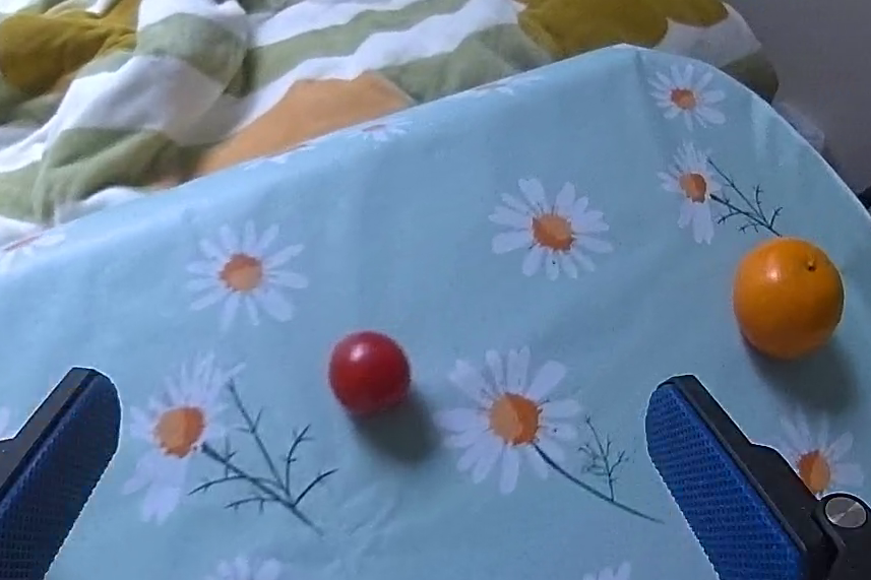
Q: Sweeping the orange at (788, 298) away from the small red fruit at (369, 373) means moving it which way in the image, left or right? Answer in JSON.
A: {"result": "right"}
Q: If this image were mirrored left-to-right, would the small red fruit at (369, 373) then be to the right or left of the orange at (788, 298)? Answer in JSON.
A: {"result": "right"}
